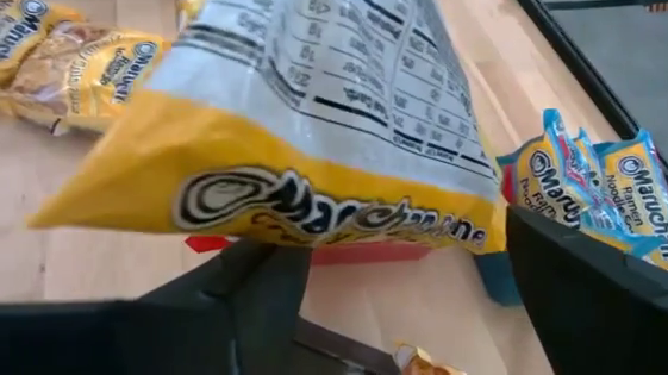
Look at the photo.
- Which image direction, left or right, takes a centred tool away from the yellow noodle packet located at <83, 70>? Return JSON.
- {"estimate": "right"}
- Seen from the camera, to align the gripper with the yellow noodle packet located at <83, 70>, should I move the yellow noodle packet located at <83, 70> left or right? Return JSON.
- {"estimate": "right"}
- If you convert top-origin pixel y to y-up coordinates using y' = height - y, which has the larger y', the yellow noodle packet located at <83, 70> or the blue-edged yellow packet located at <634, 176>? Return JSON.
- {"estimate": "the yellow noodle packet"}
